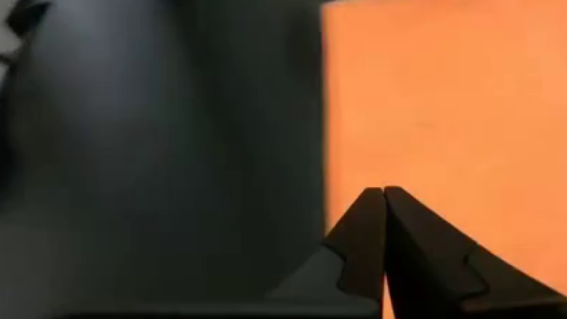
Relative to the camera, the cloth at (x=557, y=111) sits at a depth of 18.6 centimeters.
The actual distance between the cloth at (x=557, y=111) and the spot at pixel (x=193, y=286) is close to 17.1 centimeters.
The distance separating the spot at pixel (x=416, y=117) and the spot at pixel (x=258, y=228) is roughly 8.7 centimeters.
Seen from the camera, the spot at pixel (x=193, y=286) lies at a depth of 18.3 centimeters.
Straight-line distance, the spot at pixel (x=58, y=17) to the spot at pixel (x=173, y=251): 23.8 centimeters.
